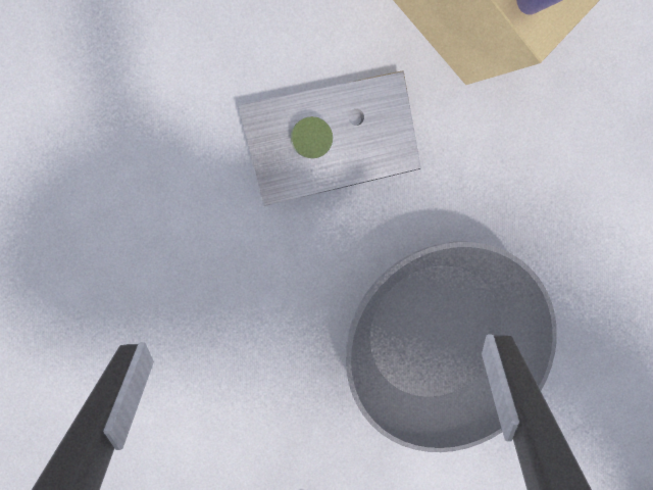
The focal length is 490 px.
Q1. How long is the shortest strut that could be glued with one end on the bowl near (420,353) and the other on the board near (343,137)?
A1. 3.6 centimetres.

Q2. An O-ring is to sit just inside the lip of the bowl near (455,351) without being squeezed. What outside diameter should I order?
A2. 9.7 centimetres.

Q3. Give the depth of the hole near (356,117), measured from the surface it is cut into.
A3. 0.6 centimetres.

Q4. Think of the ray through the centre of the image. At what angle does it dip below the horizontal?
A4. 76°.

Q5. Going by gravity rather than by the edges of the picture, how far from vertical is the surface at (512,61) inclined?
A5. 0°.

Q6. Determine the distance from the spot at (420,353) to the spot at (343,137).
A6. 11.3 centimetres.

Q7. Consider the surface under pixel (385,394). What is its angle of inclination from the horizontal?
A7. 48°.

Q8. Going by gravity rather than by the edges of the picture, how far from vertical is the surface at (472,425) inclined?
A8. 25°.

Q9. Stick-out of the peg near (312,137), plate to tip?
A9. 0.8 centimetres.

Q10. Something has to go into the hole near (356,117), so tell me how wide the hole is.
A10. 0.7 centimetres.

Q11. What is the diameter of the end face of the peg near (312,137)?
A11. 1.7 centimetres.

